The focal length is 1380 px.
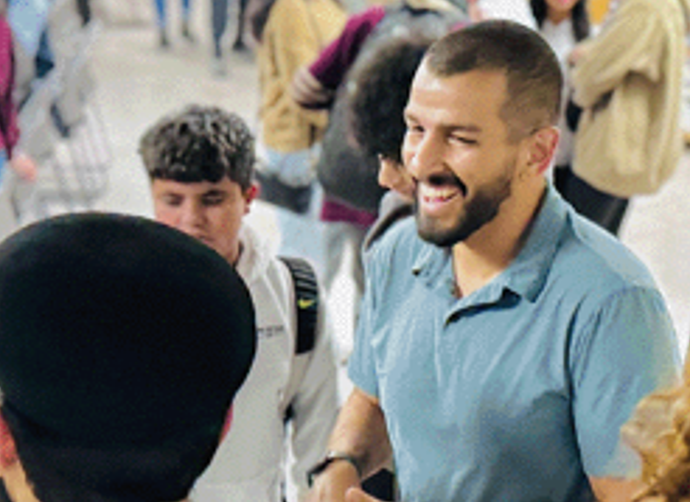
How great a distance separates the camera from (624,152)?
14.7 ft

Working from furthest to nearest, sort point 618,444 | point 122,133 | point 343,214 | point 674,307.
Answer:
point 122,133 → point 674,307 → point 343,214 → point 618,444

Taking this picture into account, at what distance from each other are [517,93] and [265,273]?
0.61 meters

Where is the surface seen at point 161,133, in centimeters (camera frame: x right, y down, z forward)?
(-31, -20, 241)

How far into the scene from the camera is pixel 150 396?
1.01 meters

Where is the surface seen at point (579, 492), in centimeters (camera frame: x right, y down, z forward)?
(32, 33, 184)

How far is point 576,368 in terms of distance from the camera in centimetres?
177

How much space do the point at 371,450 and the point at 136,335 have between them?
47.3 inches

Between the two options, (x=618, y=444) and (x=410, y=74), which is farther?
(x=410, y=74)

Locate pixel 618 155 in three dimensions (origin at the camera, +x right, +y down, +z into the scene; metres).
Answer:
(0.89, -0.31, 4.46)

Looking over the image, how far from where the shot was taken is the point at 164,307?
1014 mm

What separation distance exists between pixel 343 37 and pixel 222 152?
5.63 feet

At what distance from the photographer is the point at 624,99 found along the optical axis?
4505mm

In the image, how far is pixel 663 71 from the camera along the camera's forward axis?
451cm

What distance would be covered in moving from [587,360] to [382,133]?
3.57 feet

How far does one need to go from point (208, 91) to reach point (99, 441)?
837 cm

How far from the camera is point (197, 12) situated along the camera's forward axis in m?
12.6

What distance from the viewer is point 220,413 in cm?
106

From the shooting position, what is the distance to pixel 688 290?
5.97 meters

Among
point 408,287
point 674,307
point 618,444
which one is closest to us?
point 618,444

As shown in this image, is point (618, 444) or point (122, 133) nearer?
point (618, 444)

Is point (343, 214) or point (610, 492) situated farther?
point (343, 214)

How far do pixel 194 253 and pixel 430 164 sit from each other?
35.5 inches
